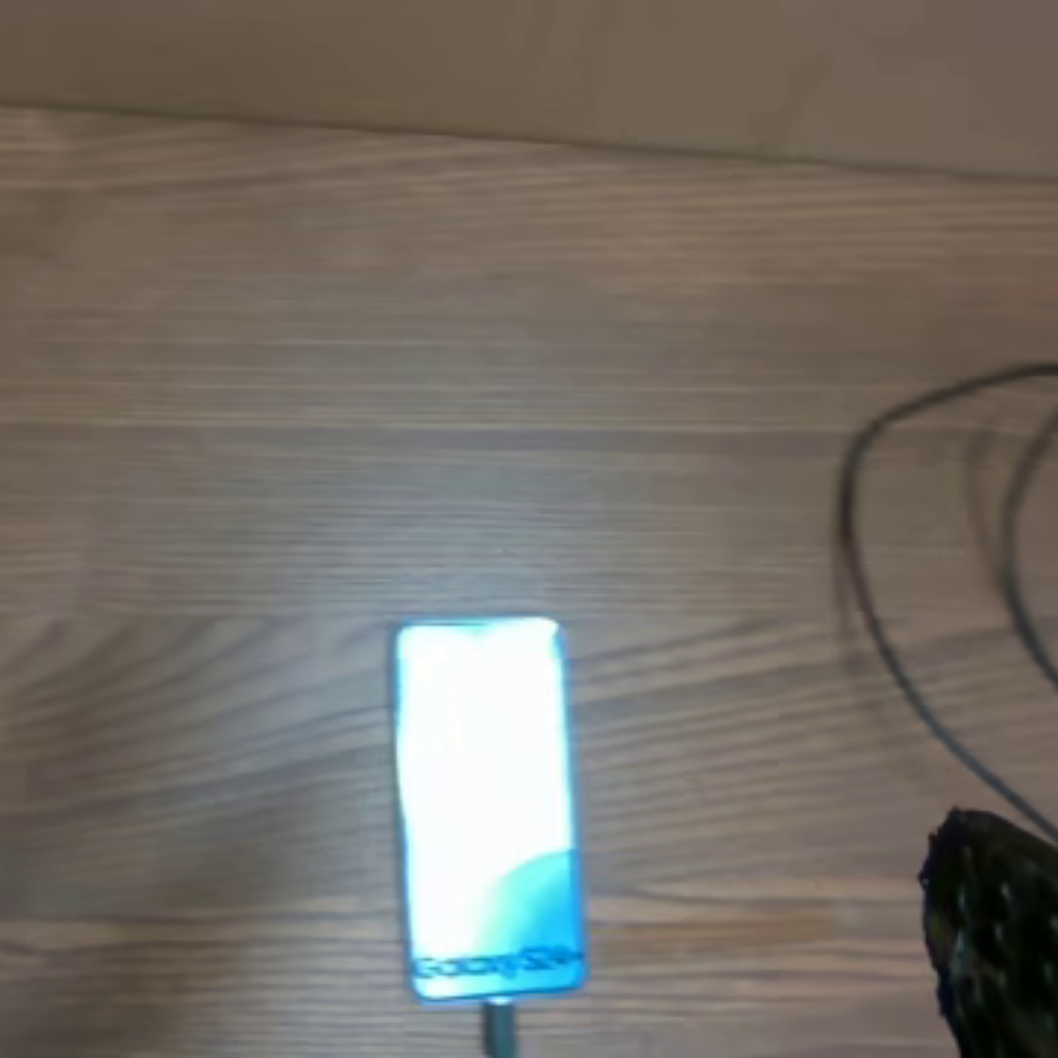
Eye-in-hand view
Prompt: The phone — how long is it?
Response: 6.2 inches

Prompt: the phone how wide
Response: 2.9 inches

